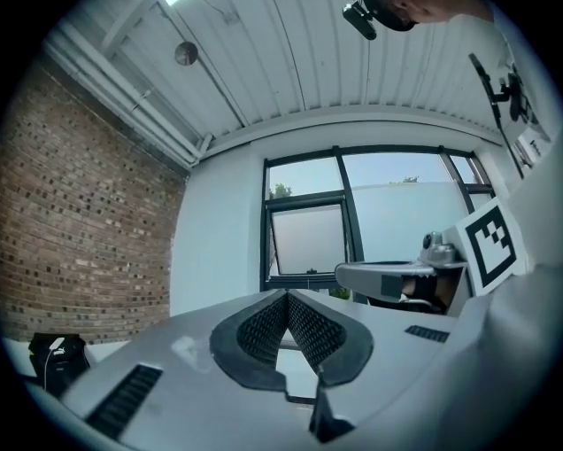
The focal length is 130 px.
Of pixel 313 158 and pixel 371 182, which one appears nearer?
pixel 371 182

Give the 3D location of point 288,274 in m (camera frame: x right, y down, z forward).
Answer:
(0.079, 0.591, 1.567)

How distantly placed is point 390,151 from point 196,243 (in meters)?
2.56

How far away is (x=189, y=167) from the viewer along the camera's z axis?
153.2 cm

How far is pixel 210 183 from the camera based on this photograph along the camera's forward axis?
1486 mm

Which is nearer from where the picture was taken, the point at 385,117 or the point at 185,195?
the point at 385,117

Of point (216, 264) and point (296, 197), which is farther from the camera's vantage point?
point (296, 197)

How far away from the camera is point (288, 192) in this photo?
61.12 inches

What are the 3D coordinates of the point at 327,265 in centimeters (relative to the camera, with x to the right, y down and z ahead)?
(51.2, 45.1, 143.2)

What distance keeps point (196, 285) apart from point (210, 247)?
412 mm

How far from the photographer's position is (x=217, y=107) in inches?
45.50

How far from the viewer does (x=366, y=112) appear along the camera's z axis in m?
1.03

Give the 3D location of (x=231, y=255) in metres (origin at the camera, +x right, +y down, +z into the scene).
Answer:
(-0.436, 0.263, 1.117)

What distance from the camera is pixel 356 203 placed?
1252mm

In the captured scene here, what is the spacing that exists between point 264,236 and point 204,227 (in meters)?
0.65

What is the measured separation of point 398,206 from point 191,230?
7.431 feet

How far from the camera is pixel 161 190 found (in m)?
1.28

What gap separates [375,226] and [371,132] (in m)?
1.09

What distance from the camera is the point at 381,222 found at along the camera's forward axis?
1134 millimetres

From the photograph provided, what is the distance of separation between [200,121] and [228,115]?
0.39 metres

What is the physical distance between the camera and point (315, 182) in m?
1.49
